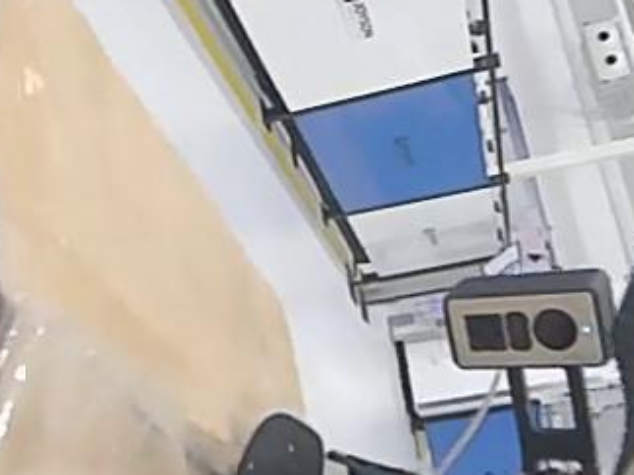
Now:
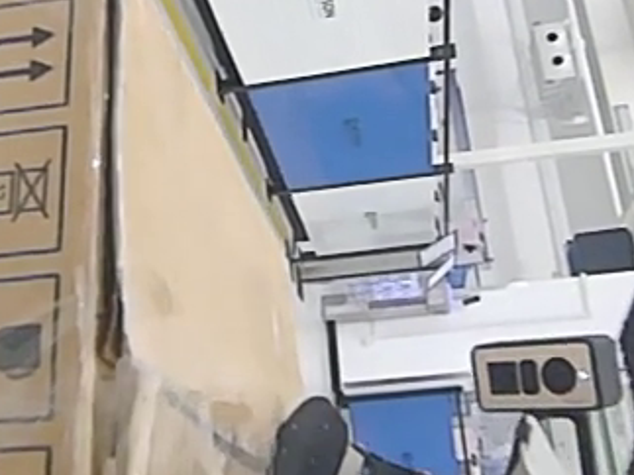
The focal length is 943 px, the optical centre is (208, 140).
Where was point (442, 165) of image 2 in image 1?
[499, 176]
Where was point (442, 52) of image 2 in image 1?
[486, 62]
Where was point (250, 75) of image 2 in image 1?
[295, 102]
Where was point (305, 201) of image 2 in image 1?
[362, 223]
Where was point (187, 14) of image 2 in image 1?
[224, 44]
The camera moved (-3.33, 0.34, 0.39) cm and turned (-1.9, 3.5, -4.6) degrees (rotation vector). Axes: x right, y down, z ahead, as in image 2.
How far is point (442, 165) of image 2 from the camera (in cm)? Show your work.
Same point in image 1: (499, 176)
Lens distortion: small
With the camera's turn undone = (499, 176) rotated by (1.9, -3.5, 4.6) degrees = (434, 165)
Shift in x = 434 - 442 = -8 px, too small to triangulate
Depth ≈ 505.6 cm
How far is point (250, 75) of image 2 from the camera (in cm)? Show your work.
Same point in image 1: (295, 102)
Lens distortion: small
With the camera's turn undone = (295, 102) rotated by (1.9, -3.5, 4.6) degrees = (241, 76)
Shift in x = 241 - 250 = -9 px, too small to triangulate
Depth ≈ 422.0 cm
